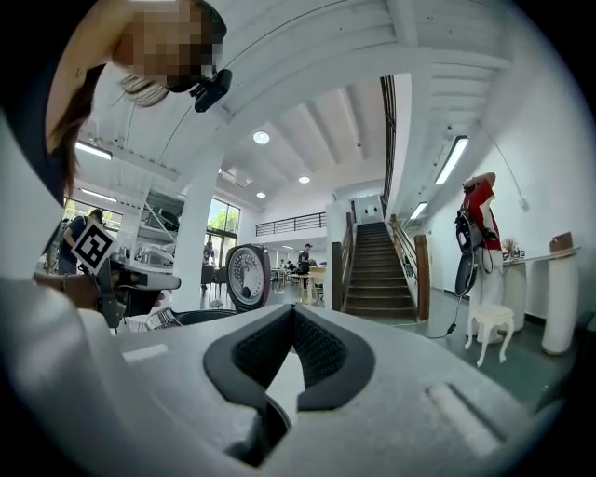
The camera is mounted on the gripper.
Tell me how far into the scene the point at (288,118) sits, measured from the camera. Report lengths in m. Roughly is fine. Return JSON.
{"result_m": 3.73}

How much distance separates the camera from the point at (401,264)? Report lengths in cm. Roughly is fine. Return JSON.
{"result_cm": 270}

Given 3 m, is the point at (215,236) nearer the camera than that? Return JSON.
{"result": false}

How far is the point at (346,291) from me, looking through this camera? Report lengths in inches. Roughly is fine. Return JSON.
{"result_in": 101}

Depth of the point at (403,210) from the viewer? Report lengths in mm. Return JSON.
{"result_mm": 3418}

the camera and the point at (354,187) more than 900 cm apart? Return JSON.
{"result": false}

